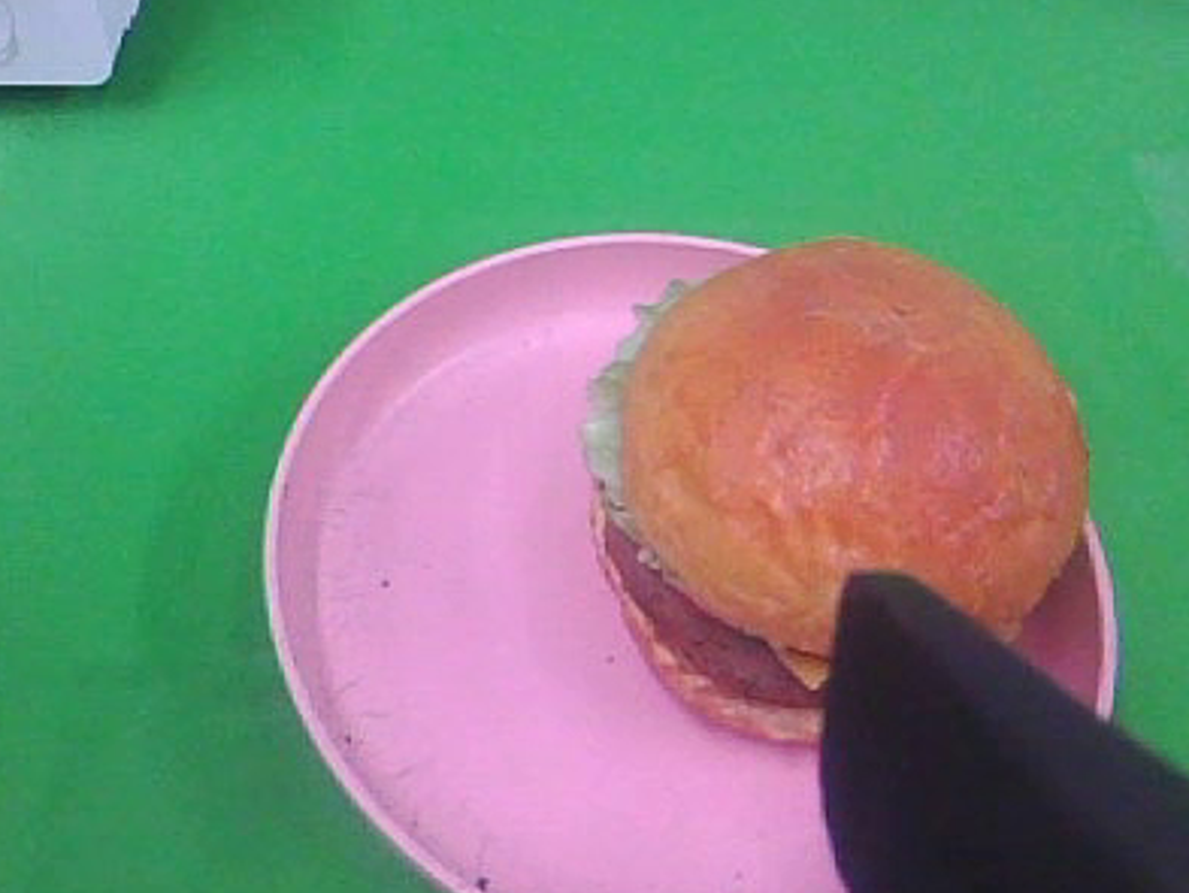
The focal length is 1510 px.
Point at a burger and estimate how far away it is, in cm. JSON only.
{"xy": [827, 464], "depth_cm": 31.3}
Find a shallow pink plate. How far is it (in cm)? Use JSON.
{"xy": [446, 634], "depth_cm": 38.5}
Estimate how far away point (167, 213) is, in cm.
49.5
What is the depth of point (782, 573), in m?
0.313
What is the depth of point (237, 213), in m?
0.494
